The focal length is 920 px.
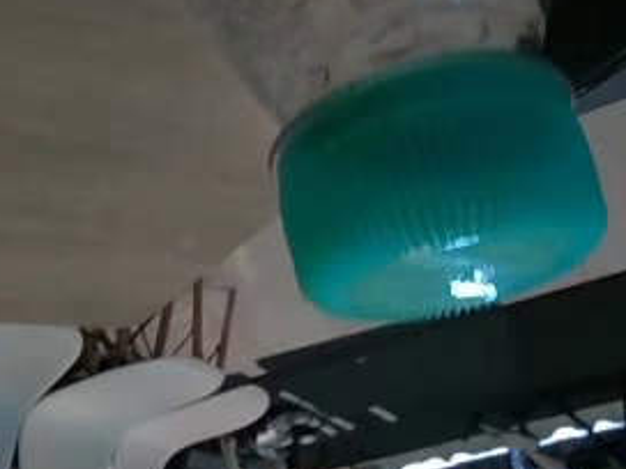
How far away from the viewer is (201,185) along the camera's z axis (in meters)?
0.504

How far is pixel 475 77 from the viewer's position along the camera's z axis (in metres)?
0.080

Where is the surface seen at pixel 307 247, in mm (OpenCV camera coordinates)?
(-1, 1, 85)

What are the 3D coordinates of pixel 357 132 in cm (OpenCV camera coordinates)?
(0.4, -0.9, 8.1)

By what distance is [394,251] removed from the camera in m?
0.079

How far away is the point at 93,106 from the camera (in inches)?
16.24

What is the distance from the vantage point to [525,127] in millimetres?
79

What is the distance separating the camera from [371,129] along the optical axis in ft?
0.263

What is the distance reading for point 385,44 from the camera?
3.22 inches

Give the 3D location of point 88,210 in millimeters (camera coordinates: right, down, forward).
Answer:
(-124, -14, 501)

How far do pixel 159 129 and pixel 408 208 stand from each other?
377mm

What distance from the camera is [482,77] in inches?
3.17

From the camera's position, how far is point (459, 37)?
0.269ft
